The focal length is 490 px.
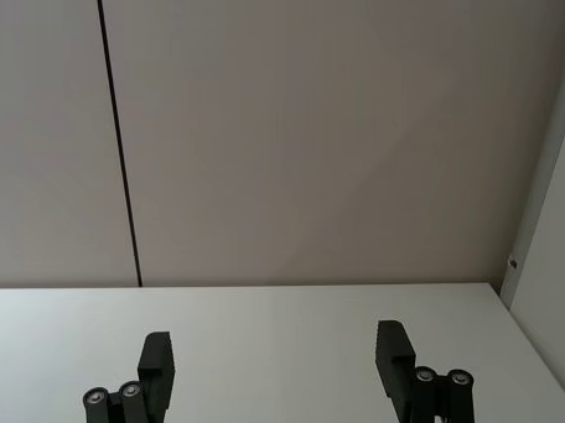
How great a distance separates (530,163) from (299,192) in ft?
0.826

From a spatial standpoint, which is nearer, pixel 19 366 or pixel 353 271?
pixel 19 366

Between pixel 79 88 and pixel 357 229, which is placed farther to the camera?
pixel 357 229

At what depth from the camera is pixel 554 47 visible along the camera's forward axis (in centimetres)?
47.7

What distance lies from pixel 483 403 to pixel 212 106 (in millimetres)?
381

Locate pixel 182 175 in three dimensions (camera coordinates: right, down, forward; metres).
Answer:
(-0.107, -0.039, 0.522)

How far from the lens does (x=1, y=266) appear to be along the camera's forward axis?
22.19 inches

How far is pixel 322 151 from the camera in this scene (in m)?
0.518

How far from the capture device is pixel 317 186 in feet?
1.765

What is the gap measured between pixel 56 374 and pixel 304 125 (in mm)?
346

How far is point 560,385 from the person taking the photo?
0.475 m

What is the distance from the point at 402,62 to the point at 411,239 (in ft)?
0.679

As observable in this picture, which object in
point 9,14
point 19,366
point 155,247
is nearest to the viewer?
point 9,14

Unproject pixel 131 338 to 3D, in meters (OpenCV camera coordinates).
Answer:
(-0.158, 0.133, 0.502)

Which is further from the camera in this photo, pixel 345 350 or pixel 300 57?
pixel 345 350

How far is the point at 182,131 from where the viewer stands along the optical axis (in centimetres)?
49.9

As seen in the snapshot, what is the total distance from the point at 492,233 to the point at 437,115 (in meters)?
0.168

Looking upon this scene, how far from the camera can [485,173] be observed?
0.541 m

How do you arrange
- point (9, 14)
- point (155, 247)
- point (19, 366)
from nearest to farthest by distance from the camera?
1. point (9, 14)
2. point (19, 366)
3. point (155, 247)

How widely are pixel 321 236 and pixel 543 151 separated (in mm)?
245

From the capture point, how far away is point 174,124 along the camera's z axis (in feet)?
1.620

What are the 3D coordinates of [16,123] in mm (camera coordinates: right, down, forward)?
(-270, -90, 483)

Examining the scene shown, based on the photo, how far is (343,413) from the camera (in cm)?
43.3
